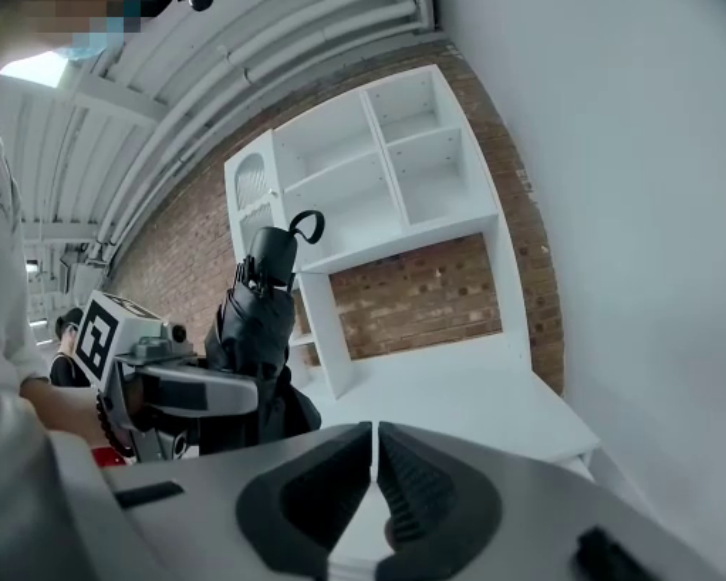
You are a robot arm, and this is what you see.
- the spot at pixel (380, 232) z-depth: 936 mm
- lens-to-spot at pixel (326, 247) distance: 1014 mm
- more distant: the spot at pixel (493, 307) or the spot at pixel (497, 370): The spot at pixel (493, 307)
